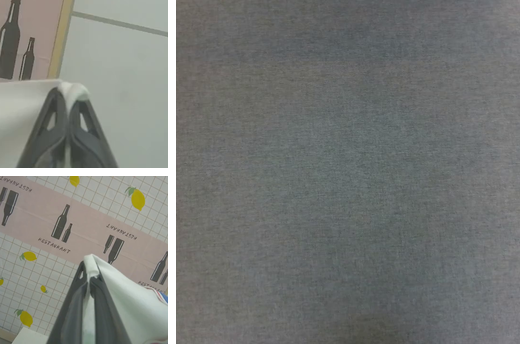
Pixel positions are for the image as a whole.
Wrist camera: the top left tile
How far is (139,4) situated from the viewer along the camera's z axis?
2.506ft

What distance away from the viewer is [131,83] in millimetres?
802

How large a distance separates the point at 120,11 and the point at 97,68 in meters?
0.169

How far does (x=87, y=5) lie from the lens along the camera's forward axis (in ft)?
2.414

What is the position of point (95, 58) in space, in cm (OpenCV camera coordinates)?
(3.2, -7.0, 76.9)

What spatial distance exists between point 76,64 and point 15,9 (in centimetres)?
27.0

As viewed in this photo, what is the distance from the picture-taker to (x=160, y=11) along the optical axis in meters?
0.779

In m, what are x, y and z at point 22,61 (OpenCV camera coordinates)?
(-0.130, -0.046, 0.561)

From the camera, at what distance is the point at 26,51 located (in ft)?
1.832

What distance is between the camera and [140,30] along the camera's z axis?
779 mm

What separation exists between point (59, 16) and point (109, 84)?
0.980ft

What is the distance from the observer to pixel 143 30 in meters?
0.781

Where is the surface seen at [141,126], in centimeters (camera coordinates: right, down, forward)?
(16.8, 12.7, 83.2)

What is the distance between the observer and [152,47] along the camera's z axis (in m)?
0.794

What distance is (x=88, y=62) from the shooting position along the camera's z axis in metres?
0.767
